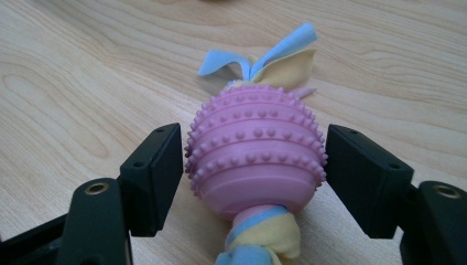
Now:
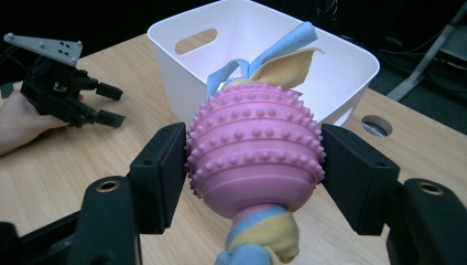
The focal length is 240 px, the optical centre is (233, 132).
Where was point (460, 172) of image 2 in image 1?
out of view
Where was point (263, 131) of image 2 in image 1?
moved
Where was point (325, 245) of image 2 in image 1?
[328, 41]
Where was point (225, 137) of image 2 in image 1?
moved
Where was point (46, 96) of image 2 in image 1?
out of view
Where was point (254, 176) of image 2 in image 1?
moved
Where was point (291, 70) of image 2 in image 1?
moved
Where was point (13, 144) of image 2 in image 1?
out of view
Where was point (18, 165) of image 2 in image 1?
out of view
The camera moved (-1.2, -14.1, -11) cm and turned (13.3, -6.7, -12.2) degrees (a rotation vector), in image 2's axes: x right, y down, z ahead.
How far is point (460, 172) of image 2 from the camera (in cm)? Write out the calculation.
In image 1: out of view, so can't triangulate
Depth ≈ 34.6 cm
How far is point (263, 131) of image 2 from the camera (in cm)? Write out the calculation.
In image 1: it moved, so can't triangulate
Depth ≈ 7.9 cm
